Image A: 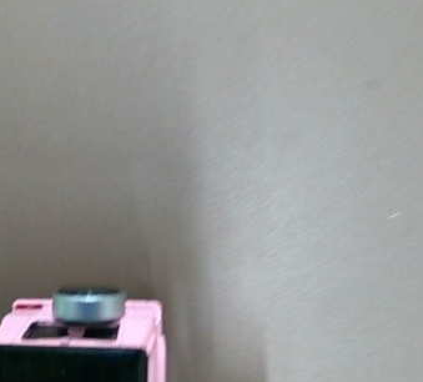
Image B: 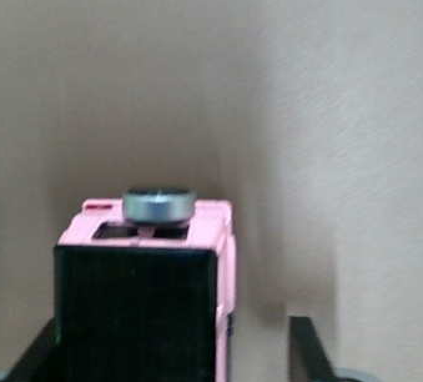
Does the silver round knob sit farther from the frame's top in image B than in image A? no
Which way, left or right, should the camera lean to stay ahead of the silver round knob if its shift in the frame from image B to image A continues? left
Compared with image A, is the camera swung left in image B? yes
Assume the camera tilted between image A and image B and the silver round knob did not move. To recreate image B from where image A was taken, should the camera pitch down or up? down
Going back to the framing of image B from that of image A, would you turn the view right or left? left
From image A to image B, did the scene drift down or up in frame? up
